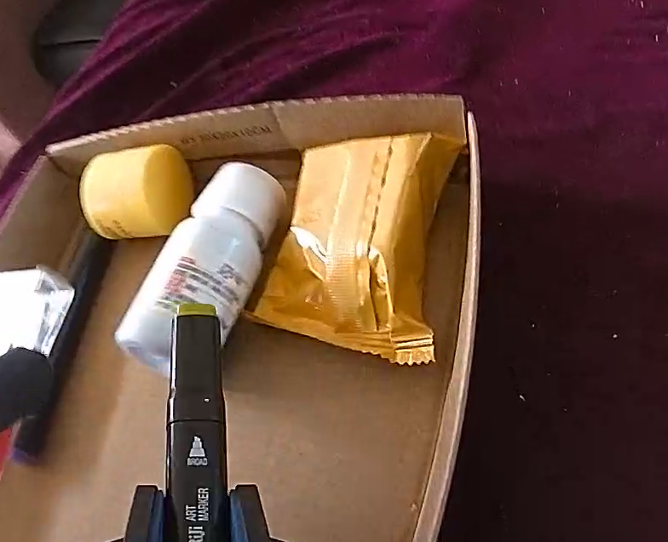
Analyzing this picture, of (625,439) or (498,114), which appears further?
(498,114)

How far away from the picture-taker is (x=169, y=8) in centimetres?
34.2

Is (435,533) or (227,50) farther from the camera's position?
(227,50)

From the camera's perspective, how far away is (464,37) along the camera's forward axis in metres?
0.24

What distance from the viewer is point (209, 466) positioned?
10.8 cm

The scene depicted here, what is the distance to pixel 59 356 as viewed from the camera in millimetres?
192

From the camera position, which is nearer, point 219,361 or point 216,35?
point 219,361

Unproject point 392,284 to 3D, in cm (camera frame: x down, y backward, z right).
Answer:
(0.4, -15.1, 1.7)

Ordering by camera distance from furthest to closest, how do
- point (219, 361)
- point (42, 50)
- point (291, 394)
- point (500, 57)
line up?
1. point (42, 50)
2. point (500, 57)
3. point (291, 394)
4. point (219, 361)

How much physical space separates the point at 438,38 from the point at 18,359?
0.24 metres

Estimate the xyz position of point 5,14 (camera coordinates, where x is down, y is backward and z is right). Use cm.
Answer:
(-66.6, -97.3, -71.0)

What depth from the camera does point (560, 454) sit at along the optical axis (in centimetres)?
13.8

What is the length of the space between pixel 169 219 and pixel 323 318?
80 millimetres

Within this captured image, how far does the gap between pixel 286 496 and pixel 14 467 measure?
120mm

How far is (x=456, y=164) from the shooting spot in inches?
7.23

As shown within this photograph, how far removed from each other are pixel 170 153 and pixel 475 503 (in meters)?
0.17

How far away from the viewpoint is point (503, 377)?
156 mm

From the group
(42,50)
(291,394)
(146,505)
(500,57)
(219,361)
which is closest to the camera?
(146,505)

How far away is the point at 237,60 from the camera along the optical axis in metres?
0.28

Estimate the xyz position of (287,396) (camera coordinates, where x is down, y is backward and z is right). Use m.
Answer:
(0.040, -0.164, -0.014)

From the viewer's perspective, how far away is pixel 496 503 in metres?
0.14

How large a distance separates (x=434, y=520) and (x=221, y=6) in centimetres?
30.7

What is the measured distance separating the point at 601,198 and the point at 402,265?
91mm
